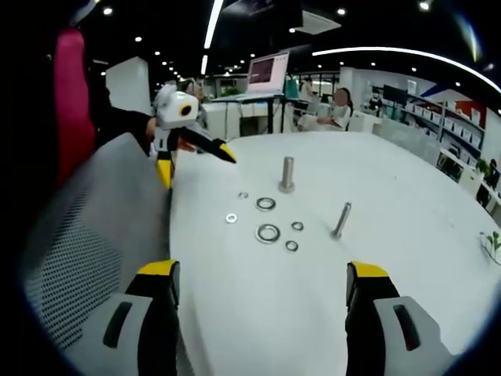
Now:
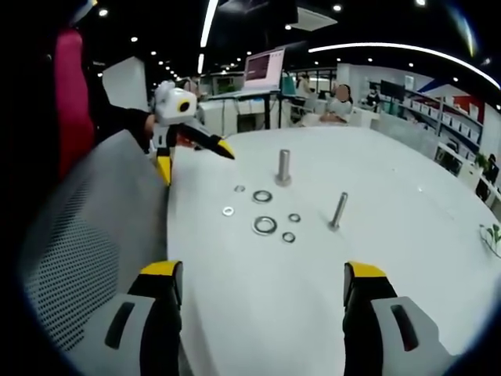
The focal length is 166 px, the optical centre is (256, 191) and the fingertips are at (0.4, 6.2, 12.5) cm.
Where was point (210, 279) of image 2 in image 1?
[212, 285]
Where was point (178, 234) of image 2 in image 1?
[180, 239]
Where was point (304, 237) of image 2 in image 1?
[307, 246]
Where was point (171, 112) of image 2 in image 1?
[173, 116]
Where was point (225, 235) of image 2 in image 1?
[227, 242]
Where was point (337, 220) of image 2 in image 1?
[339, 229]
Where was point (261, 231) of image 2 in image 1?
[264, 239]
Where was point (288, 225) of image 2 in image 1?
[291, 233]
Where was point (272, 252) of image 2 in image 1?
[274, 260]
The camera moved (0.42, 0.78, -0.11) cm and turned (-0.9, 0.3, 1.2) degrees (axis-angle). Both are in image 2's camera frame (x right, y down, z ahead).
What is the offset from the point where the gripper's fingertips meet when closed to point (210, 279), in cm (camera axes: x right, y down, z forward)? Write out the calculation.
Same point in image 1: (212, 285)
Lens distortion: too large to triangulate
Estimated depth ≈ 17.2 cm
Right of the camera ≈ -5.4 cm
Down from the camera ≈ 10.4 cm
Offset = (right, down, depth) − fingertips = (-5.4, 10.4, 17.2) − (0.4, 6.2, 12.5) = (-5.8, 4.2, 4.7) cm
Is that point where the fingertips would close? no
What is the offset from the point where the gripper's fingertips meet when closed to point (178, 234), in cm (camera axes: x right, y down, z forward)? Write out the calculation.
Same point in image 1: (180, 239)
Lens distortion: small
With the camera's turn undone = (180, 239) rotated by (0.9, -0.3, -1.2) degrees = (180, 238)
Shift in y = 238 − 234 = 4 px, too small to triangulate
Estimated depth ≈ 22.9 cm
Right of the camera ≈ -11.8 cm
Down from the camera ≈ 6.6 cm
Offset = (right, down, depth) − fingertips = (-11.8, 6.6, 22.9) − (0.4, 6.2, 12.5) = (-12.2, 0.4, 10.4) cm
Is that point where the fingertips would close? no
